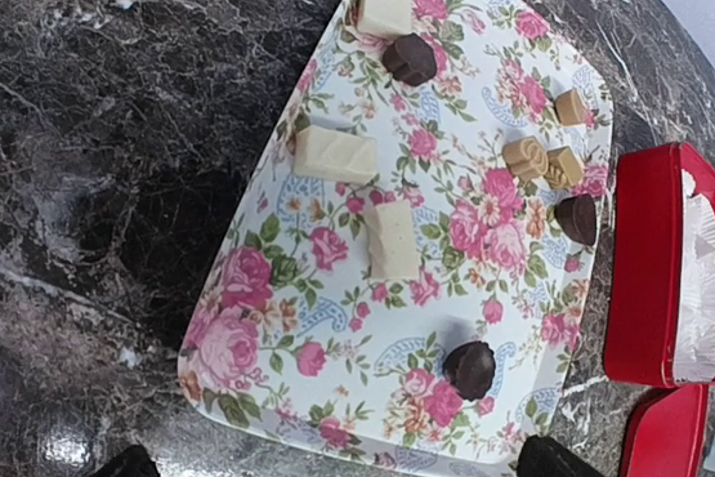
Is the dark chocolate at (410,61) or the red box at (649,190) located closer to the gripper's fingertips?
=> dark chocolate
Between the flowery tray at (309,355) and the tan chocolate at (524,155), which sits farther from the robot's fingertips?
=> tan chocolate
